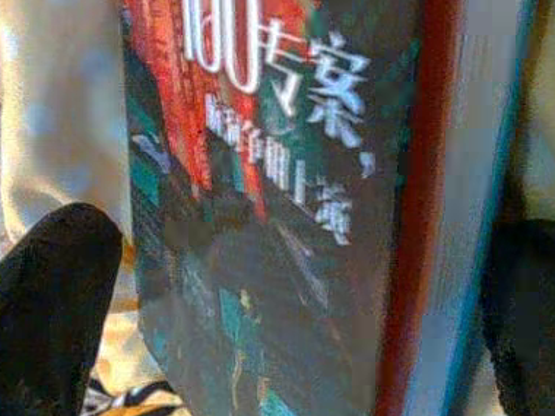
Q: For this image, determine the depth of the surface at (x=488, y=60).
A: About 0.069 meters.
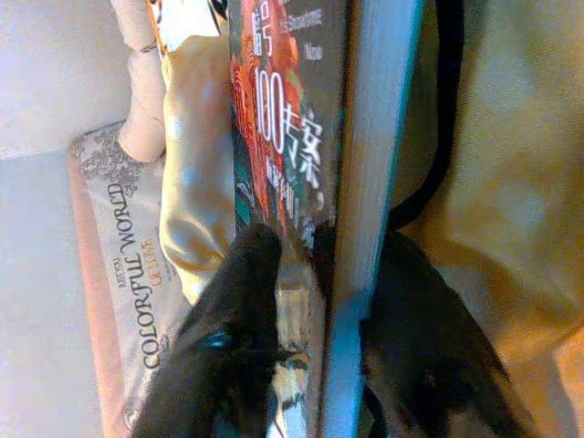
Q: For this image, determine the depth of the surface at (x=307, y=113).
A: About 0.068 meters.
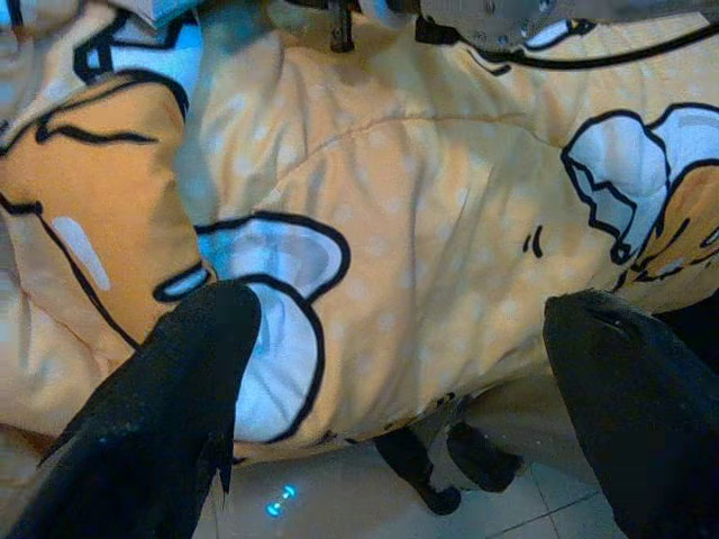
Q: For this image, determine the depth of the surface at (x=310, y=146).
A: About 0.263 meters.
